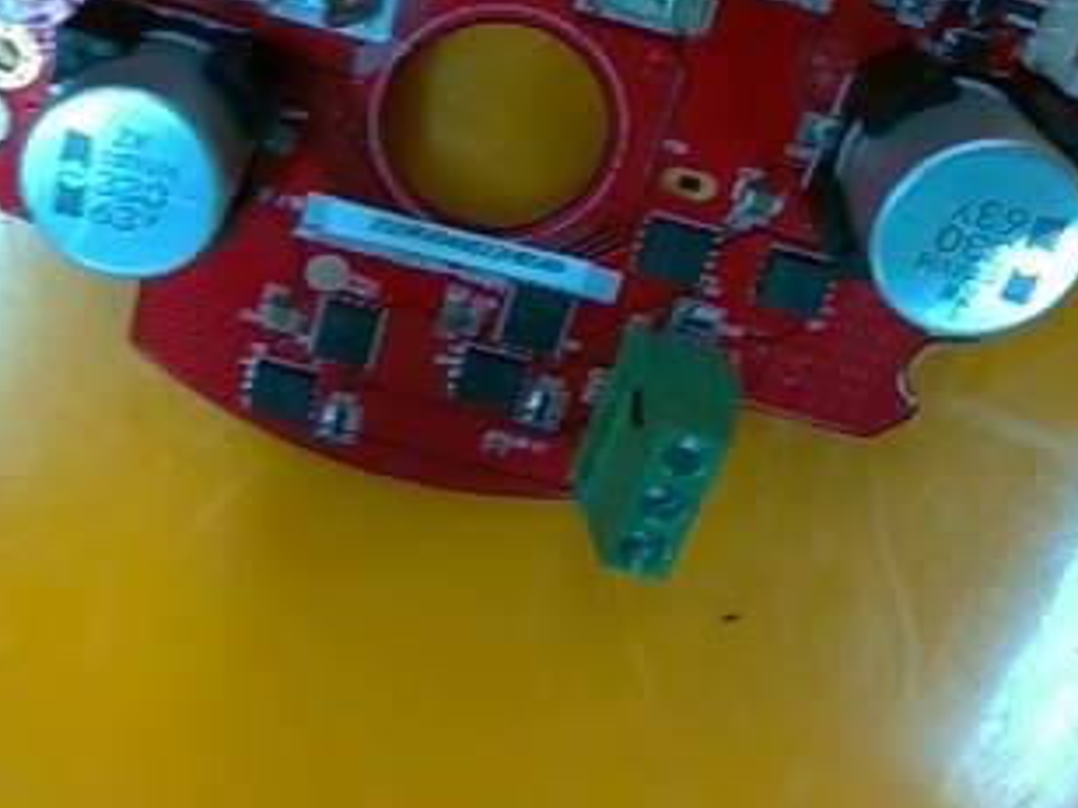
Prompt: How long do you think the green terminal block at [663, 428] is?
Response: 20 millimeters

